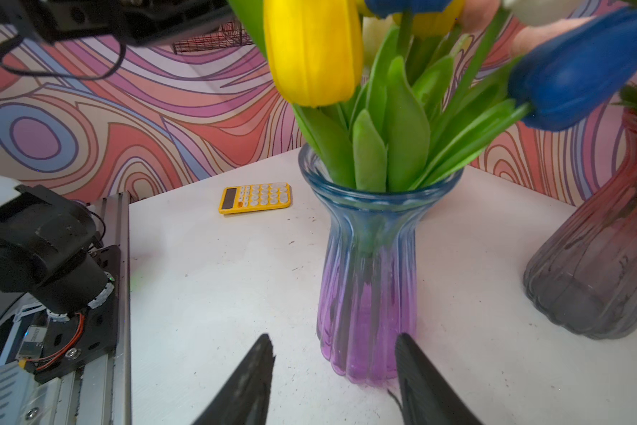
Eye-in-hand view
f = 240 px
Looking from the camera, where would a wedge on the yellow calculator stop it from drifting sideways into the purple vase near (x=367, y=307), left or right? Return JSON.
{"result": "right"}

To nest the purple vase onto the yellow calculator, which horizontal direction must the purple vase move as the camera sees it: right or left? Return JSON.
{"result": "left"}

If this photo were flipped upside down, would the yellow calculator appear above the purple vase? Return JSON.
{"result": "no"}

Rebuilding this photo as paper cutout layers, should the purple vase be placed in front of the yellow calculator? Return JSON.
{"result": "yes"}

